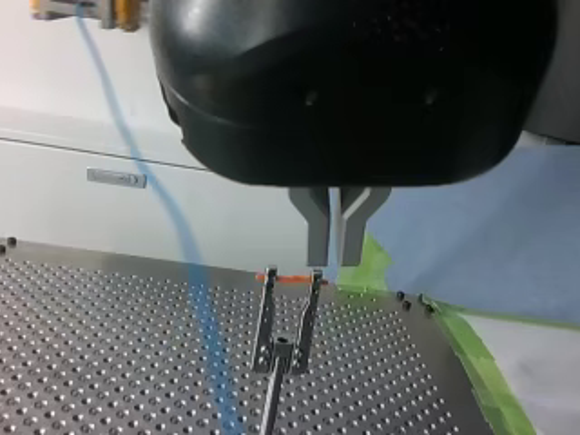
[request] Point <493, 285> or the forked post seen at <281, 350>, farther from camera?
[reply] Point <493, 285>, it's more distant.
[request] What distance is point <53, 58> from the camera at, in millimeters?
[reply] It's about 1278 mm away.
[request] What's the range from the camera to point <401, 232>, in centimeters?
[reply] Looks like 100.9 cm.
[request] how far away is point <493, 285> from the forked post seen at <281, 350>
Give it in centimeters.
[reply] 68.8 cm or so.
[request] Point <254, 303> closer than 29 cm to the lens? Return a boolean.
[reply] false
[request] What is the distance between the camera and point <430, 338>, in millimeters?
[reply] Roughly 623 mm.
